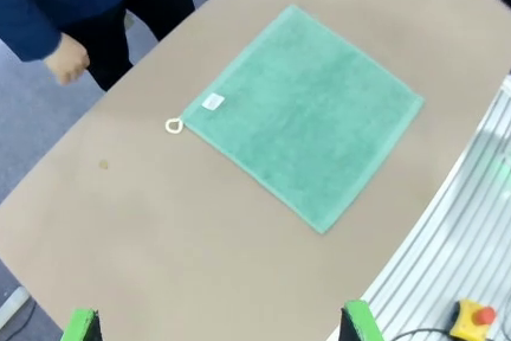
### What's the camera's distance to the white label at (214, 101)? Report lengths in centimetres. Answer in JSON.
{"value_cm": 78.0}

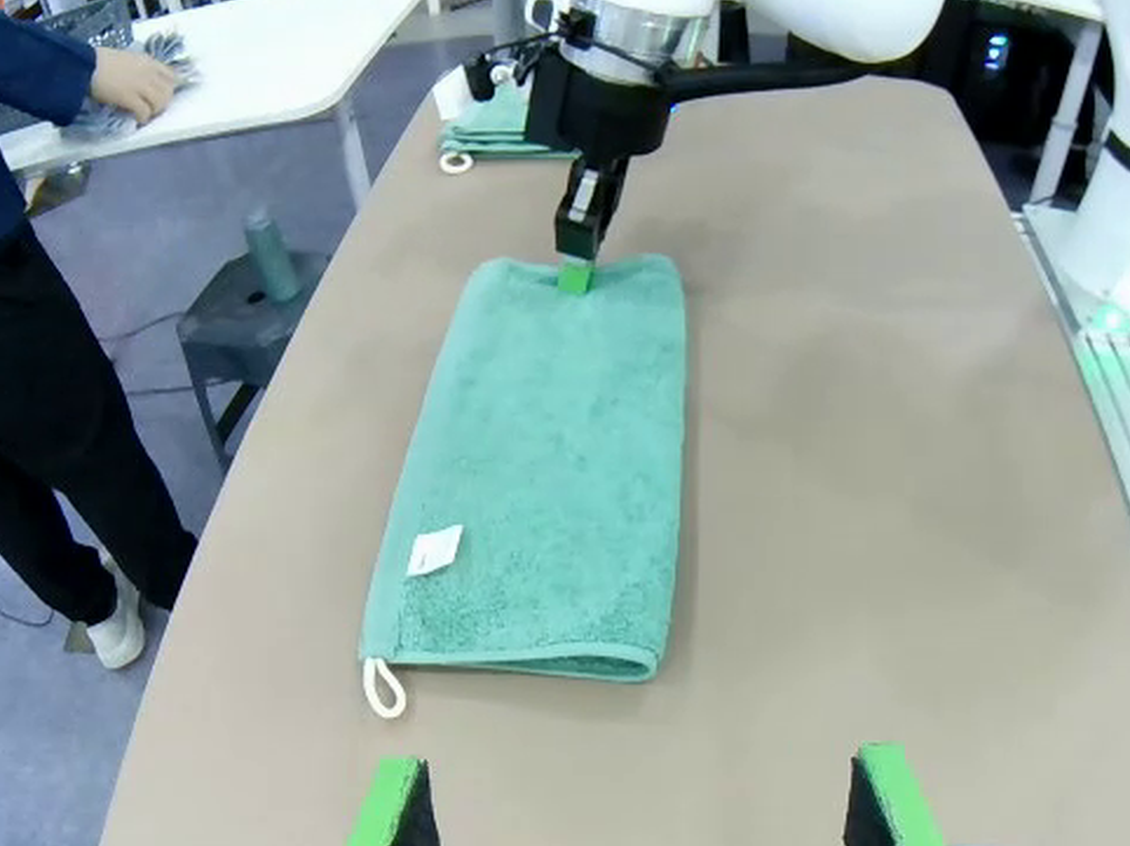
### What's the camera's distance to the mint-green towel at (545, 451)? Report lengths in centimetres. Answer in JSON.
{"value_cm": 52.5}

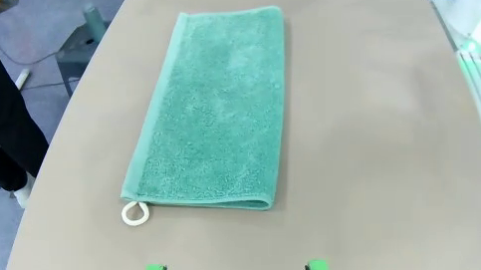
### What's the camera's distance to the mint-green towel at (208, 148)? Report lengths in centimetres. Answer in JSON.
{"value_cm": 42.2}

